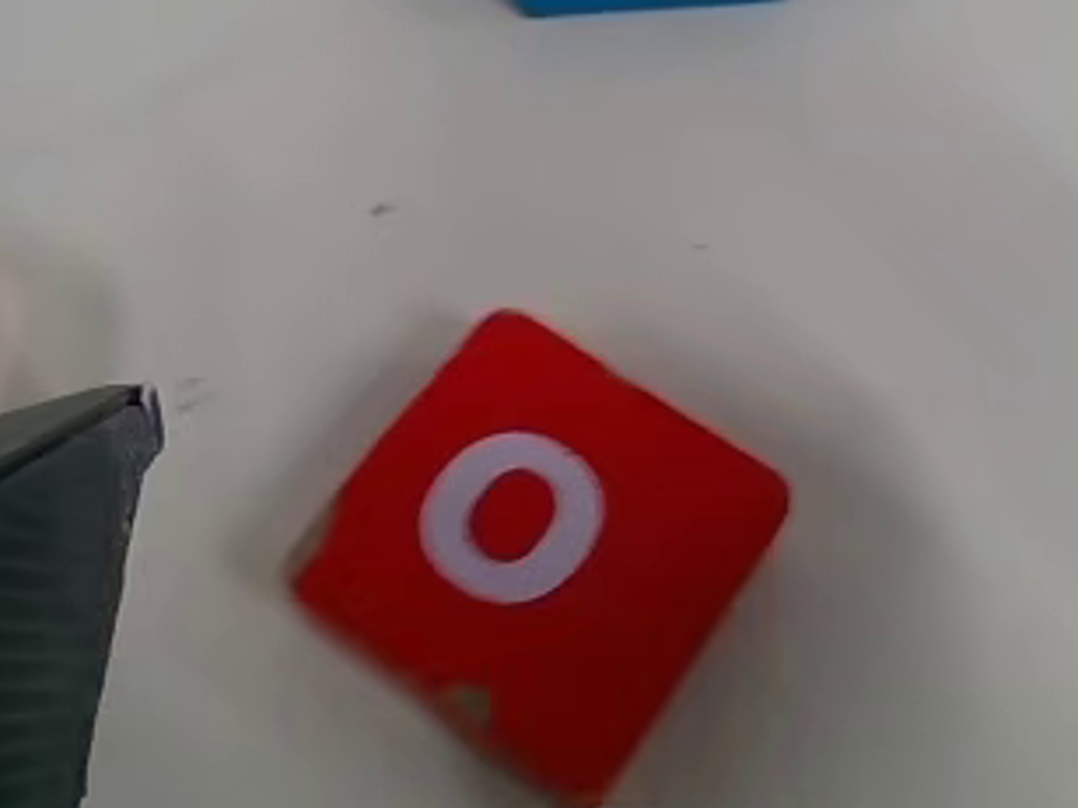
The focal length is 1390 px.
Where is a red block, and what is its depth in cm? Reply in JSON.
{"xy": [544, 540], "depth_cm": 12.1}
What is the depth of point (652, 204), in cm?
14.4
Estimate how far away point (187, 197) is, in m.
0.142
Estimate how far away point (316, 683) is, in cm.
12.0
